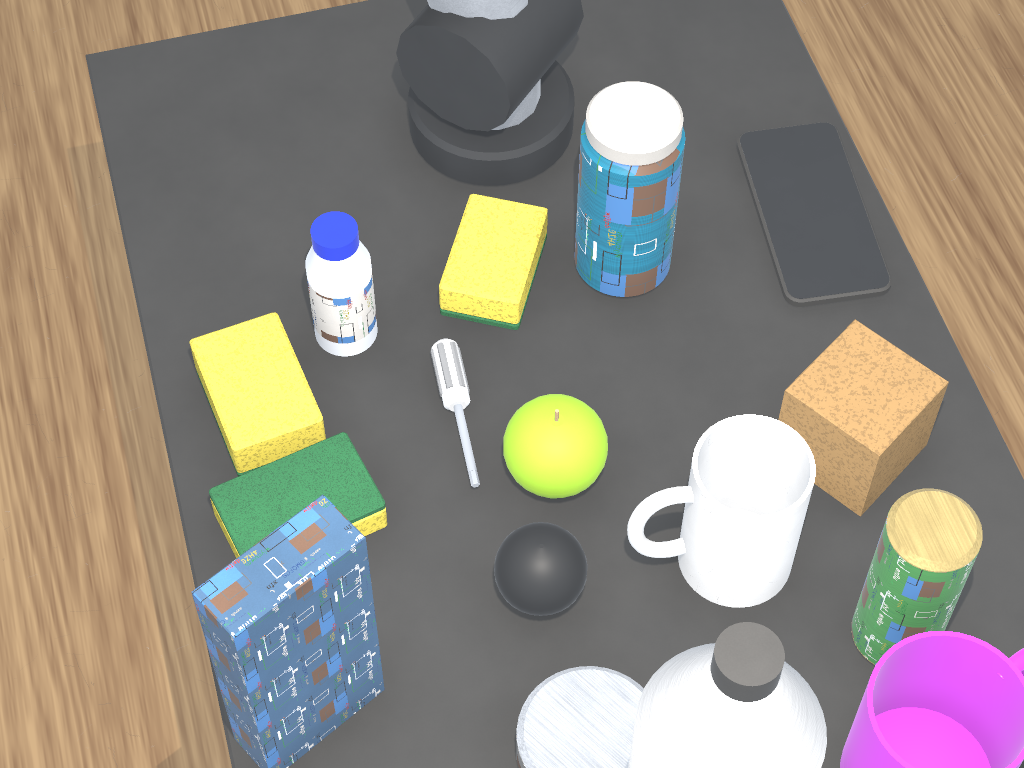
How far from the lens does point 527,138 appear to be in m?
1.319

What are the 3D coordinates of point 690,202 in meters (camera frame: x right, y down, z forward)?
(0.127, -0.130, 1.332)

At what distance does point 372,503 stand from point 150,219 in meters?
0.303

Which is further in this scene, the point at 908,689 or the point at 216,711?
the point at 216,711

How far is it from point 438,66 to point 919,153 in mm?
1126

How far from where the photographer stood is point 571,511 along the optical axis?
46.79 inches

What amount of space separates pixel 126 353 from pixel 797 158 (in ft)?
3.226

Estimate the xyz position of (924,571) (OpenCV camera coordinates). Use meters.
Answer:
(0.226, 0.103, 1.020)

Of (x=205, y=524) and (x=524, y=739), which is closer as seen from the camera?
(x=524, y=739)

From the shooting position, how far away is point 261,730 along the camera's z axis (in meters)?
1.029

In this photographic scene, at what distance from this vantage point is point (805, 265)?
1.290 meters

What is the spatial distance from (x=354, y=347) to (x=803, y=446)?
32.5 centimetres

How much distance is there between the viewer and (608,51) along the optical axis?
141.5 cm

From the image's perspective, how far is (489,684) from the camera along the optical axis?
112.1cm

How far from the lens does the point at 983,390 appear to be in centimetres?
205.9

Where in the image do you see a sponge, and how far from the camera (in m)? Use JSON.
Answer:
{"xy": [296, 487], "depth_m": 1.164}

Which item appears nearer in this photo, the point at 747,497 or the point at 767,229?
the point at 747,497

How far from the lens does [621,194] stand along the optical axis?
118.8 cm
